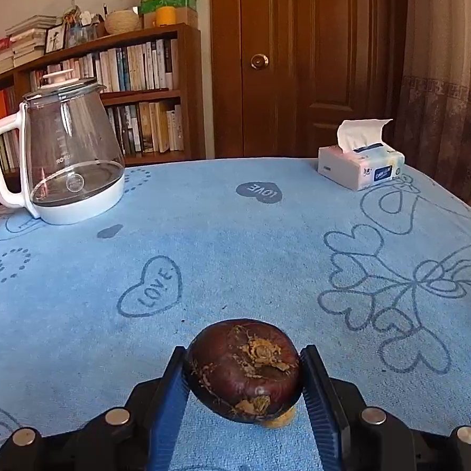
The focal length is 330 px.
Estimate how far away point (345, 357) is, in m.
0.23
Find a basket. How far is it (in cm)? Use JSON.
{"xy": [120, 21], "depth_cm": 88.9}
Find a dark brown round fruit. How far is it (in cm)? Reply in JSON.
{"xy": [241, 365], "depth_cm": 10.0}
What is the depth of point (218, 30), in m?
1.08
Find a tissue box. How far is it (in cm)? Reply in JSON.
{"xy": [367, 166], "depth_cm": 44.6}
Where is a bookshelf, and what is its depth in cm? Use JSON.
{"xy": [15, 81], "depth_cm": 98.8}
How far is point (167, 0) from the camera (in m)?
0.89
